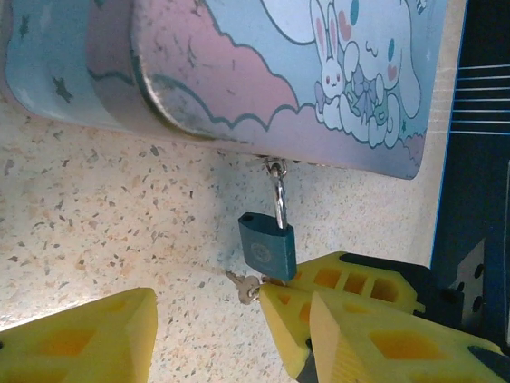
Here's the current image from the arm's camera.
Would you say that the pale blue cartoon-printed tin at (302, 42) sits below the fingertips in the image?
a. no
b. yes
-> a. no
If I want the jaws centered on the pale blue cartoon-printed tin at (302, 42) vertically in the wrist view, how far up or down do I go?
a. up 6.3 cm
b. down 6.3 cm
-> a. up 6.3 cm
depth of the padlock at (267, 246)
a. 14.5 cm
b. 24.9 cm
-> a. 14.5 cm
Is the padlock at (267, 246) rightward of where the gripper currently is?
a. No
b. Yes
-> b. Yes
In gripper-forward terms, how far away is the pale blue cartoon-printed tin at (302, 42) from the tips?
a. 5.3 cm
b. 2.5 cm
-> b. 2.5 cm
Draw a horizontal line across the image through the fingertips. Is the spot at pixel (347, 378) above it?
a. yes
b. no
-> b. no
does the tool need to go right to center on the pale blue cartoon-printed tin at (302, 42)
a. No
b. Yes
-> b. Yes
